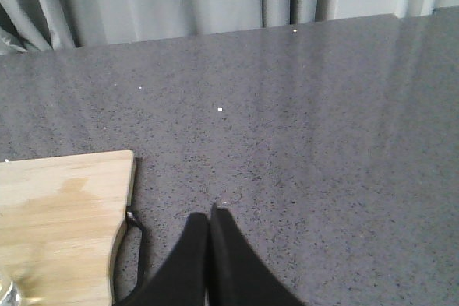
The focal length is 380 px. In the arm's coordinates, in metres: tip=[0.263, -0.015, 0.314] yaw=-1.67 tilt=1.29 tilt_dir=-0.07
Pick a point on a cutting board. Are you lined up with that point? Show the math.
Cutting board: pixel (51, 212)
Where the gripper would land if it went straight down: below the image
Gap right in the image ≈ -0.173 m
Gap up in the image ≈ 0.181 m
Image right, in the arm's axes = (cos(yaw), sin(yaw)) = (cos(-1.67), sin(-1.67)) = (-0.099, -0.995)
Image up, in the arm's axes = (-sin(yaw), cos(yaw)) = (0.995, -0.099)
Move = gap right × image right + gap up × image up = -0.173 × (-0.099, -0.995) + 0.181 × (0.995, -0.099) = (0.197, 0.154) m
New position = tip + move = (0.263, -0.015) + (0.197, 0.154) = (0.460, 0.139) m
Length of the move = √(0.197² + 0.154²) = 0.250 m
Lined up (within 0.02 m)? 0.250 ≥ 0.02, so no
